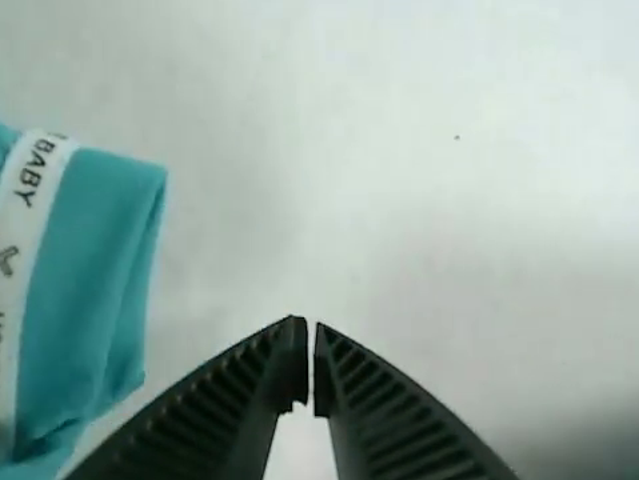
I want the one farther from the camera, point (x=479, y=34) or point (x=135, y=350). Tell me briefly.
Point (x=479, y=34), by depth.
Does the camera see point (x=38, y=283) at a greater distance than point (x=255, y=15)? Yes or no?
No
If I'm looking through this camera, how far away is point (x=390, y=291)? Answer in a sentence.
It's 152 millimetres away.
